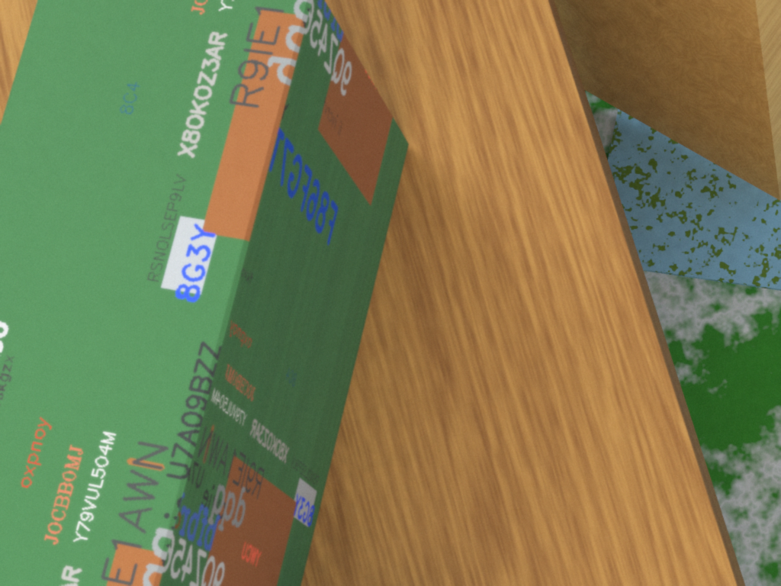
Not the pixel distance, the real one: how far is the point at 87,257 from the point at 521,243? 11.9 cm.
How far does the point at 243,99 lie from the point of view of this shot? 40.4 cm.
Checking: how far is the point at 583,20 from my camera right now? 75.9 cm.
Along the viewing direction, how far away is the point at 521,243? 47.8 cm.
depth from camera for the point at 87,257 40.2 cm.
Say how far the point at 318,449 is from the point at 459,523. 3.6 cm.
